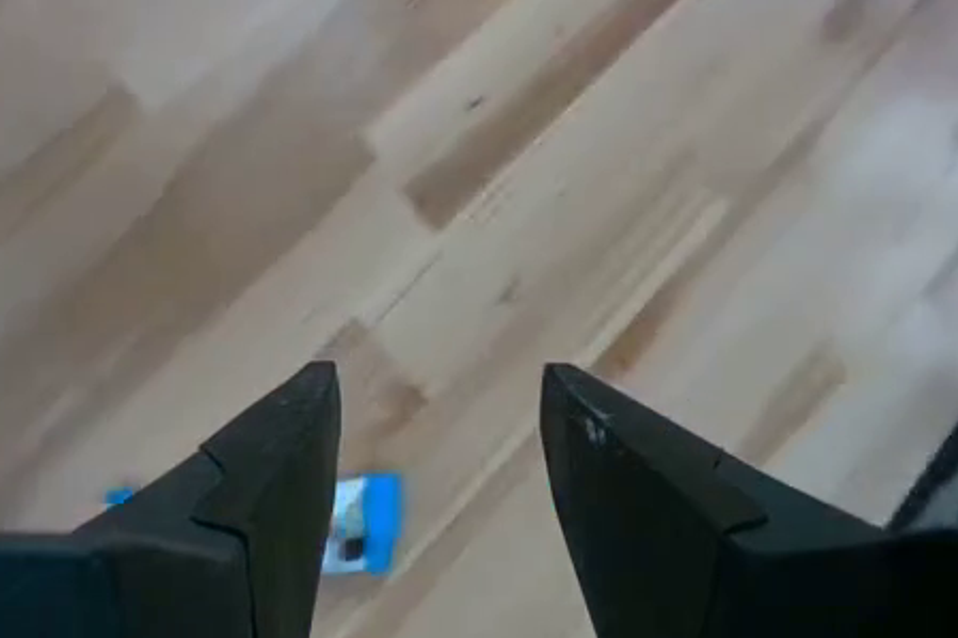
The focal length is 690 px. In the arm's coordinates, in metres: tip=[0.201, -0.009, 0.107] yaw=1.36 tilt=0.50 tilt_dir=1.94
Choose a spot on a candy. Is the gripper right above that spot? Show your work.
Candy: at (363, 525)
Going straight down, the gripper lands at: (259, 311)
Error right in the image ≈ 0.033 m
Error up in the image ≈ -0.075 m
Image right, in the arm's axes = (cos(yaw), sin(yaw)) = (cos(1.36), sin(1.36)) = (0.209, 0.978)
Image up, in the arm's axes = (-sin(yaw), cos(yaw)) = (-0.978, 0.209)
Move = error right × image right + error up × image up = 0.033 × (0.209, 0.978) + (-0.075) × (-0.978, 0.209) = (0.080, 0.017) m
New position = tip + move = (0.201, -0.009) + (0.080, 0.017) = (0.281, 0.008) m
Distance to move = √(0.080² + 0.017²) = 0.082 m
Lined up (within 0.02 m)? 0.082 ≥ 0.02, so no
